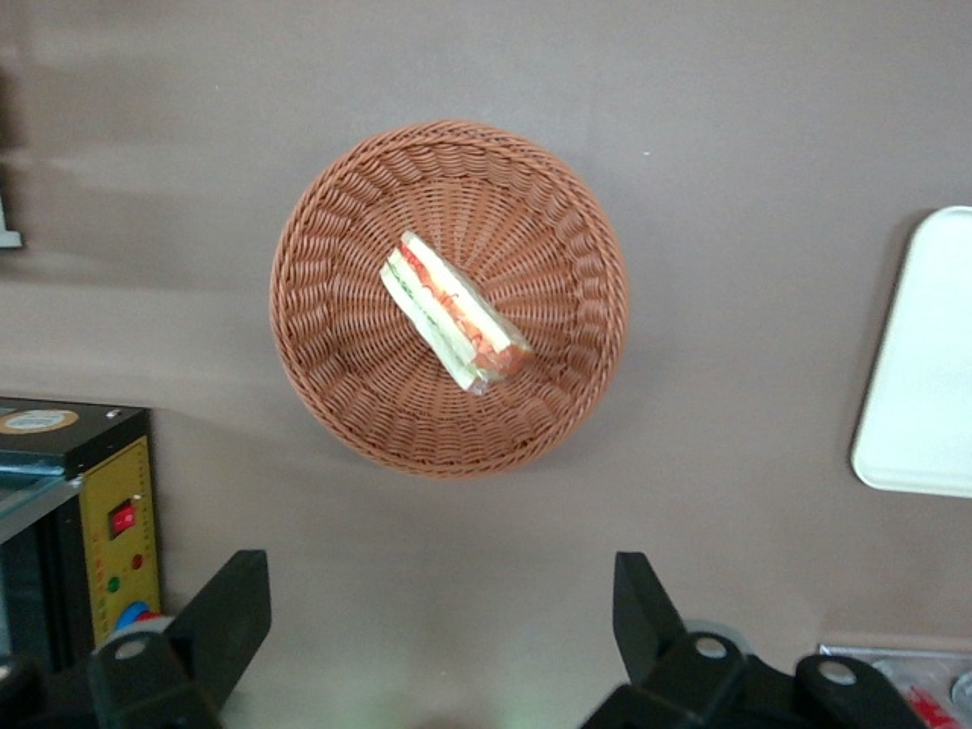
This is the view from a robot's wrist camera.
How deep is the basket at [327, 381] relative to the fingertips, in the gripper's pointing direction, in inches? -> 14.2
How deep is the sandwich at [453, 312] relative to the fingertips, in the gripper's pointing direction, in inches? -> 11.4
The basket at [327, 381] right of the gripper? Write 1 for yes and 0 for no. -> 0
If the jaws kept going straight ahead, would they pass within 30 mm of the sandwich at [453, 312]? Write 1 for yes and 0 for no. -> 0
